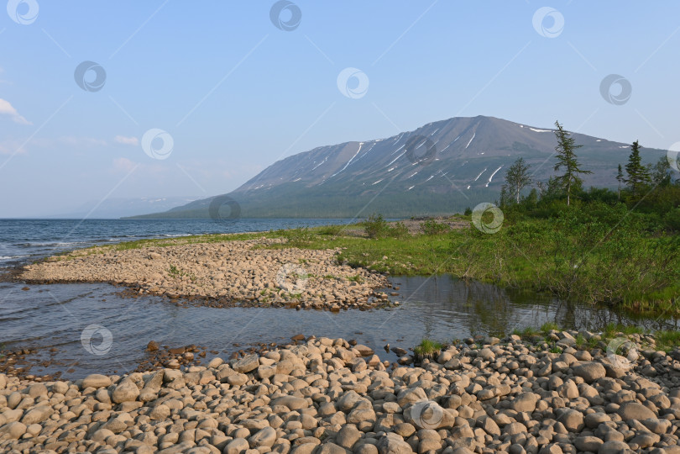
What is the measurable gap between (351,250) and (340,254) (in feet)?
4.20

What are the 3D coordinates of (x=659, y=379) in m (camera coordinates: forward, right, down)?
(7.88, 6.19, 2.95)

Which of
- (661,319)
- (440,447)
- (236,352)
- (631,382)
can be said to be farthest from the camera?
(661,319)

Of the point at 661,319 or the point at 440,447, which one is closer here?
the point at 440,447

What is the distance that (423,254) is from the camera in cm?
2664

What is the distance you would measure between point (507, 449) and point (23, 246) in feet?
183

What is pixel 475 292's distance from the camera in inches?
722

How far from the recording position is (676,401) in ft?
22.3

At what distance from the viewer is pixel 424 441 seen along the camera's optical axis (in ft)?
19.1

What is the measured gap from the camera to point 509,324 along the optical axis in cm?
1313

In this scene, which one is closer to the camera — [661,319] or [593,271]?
[661,319]

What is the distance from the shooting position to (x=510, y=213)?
47.3 metres

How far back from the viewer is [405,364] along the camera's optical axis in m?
10.0

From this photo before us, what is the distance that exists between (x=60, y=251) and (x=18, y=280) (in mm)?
16937

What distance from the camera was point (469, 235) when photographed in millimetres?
22641

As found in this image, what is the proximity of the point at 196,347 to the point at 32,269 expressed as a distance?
2144 cm

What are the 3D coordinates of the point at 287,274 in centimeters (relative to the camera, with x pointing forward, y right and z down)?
(2019, -261, 236)

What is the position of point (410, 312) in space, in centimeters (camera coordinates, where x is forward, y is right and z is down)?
(1477, 258, 310)

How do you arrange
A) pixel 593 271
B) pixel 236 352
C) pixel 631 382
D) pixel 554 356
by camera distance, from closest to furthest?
pixel 631 382
pixel 554 356
pixel 236 352
pixel 593 271

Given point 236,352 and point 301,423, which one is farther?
point 236,352

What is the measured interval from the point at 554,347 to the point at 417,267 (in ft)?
45.7

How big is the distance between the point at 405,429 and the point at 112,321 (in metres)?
11.6

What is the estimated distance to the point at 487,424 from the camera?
627 centimetres
